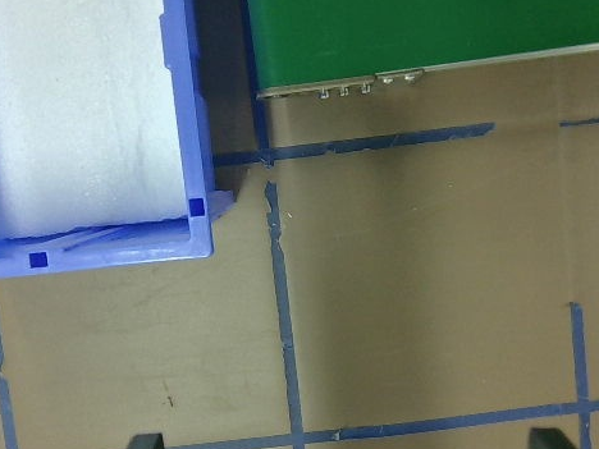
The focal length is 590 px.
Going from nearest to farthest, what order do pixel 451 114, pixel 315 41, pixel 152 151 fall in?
pixel 315 41
pixel 152 151
pixel 451 114

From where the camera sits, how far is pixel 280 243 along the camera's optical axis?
18.99 inches

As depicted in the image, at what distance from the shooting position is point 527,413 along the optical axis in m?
0.496

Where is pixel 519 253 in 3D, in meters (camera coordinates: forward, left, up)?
(0.485, -0.179, -0.024)

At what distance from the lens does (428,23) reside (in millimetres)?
399

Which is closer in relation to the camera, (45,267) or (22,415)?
(45,267)

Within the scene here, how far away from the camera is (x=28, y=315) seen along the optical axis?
0.486 m

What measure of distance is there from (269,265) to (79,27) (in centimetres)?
22.9

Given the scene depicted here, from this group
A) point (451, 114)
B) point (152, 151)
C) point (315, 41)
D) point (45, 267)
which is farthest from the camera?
point (451, 114)

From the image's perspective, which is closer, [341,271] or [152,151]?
[152,151]

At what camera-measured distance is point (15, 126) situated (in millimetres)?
438

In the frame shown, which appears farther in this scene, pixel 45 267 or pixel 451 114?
pixel 451 114

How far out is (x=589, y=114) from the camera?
0.477 meters

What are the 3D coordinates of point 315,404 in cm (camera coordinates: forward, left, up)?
(49.3, -1.3, -15.1)

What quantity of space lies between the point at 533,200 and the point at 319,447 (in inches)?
10.61

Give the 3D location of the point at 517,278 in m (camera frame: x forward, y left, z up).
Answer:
(0.487, -0.179, -0.044)

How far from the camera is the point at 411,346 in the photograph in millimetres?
490

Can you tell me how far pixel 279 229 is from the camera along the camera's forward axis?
481 mm

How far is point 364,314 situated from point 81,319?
0.233 m

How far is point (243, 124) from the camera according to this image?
1.556ft

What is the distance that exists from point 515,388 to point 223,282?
25.8cm

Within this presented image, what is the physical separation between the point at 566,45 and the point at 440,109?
0.104m

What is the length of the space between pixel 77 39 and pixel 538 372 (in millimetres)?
448
